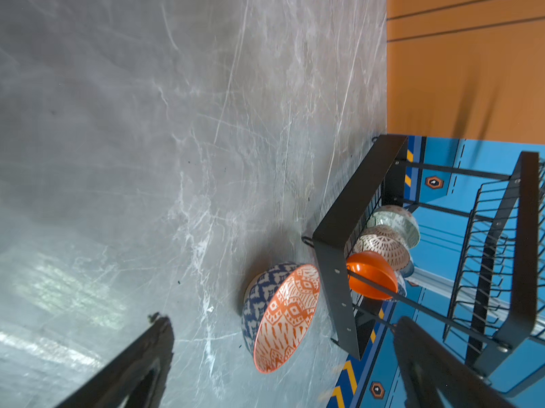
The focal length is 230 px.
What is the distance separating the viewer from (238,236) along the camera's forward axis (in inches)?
9.72

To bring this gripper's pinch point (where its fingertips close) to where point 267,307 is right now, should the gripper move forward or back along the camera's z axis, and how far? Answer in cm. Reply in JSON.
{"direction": "forward", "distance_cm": 12.5}

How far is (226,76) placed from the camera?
193 millimetres

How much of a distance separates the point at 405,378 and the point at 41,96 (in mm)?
206

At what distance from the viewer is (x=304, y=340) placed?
0.448m

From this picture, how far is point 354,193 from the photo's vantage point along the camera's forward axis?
1.145ft

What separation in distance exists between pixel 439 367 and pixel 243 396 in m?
0.344

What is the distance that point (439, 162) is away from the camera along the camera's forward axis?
55.0cm

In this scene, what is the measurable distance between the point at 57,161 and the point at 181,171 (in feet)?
0.228

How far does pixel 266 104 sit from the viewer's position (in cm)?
23.2

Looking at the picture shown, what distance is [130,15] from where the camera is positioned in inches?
5.45

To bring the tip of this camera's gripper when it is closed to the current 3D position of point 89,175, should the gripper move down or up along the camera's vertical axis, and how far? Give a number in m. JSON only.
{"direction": "up", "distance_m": 0.065}

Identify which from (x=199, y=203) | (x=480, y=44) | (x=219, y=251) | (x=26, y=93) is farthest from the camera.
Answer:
(x=480, y=44)

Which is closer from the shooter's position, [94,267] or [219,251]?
[94,267]

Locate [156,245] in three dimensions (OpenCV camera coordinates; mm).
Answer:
(-90, 30, 184)

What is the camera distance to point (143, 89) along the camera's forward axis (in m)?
0.152

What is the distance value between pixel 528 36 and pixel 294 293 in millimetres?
513

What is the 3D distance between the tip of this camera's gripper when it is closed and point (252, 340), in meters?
0.147

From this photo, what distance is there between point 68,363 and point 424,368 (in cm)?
20.9

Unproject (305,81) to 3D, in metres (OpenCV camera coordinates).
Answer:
(0.039, -0.136, 0.267)

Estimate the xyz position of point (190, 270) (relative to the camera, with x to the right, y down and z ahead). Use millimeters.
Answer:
(-73, 56, 213)

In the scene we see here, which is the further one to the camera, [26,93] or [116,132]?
[116,132]

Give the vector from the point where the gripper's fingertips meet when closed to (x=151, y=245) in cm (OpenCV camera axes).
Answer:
(-9.7, -2.0, 8.7)

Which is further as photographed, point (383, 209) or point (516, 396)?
point (383, 209)

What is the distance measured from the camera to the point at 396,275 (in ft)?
1.680

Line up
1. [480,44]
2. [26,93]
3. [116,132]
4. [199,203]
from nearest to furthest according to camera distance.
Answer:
[26,93]
[116,132]
[199,203]
[480,44]

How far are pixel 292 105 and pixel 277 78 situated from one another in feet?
0.118
